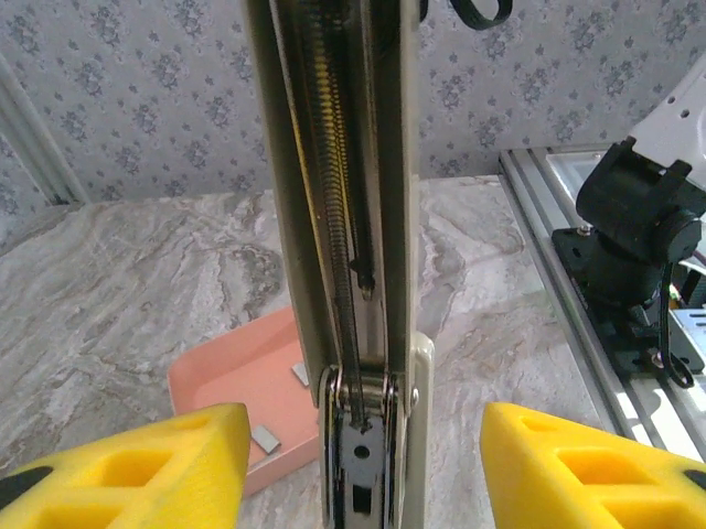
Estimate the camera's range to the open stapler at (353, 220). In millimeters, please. 77 mm
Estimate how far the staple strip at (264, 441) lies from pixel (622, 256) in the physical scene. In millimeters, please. 347 mm
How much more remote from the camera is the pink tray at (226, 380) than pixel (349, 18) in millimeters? 336 mm
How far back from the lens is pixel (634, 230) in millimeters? 337 mm
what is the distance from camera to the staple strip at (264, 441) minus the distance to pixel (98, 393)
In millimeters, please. -57 mm
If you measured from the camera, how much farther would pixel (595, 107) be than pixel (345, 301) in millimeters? 542 mm
